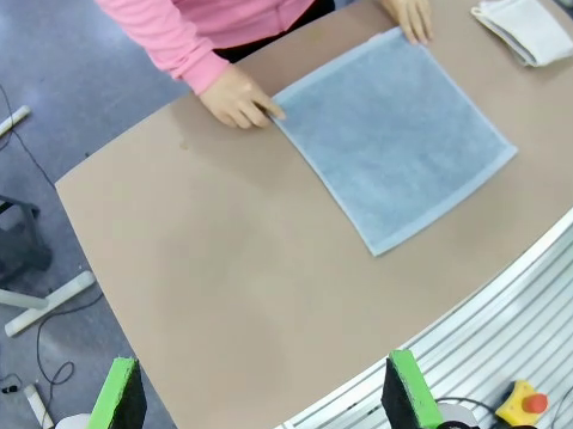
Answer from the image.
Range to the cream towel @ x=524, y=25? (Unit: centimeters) 78.3
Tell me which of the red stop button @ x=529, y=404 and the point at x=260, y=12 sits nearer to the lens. red stop button @ x=529, y=404
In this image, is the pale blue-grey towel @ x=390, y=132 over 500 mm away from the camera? Yes.
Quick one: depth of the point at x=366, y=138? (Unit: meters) 0.752
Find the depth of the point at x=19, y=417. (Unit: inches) 58.1
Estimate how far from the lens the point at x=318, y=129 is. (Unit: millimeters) 763
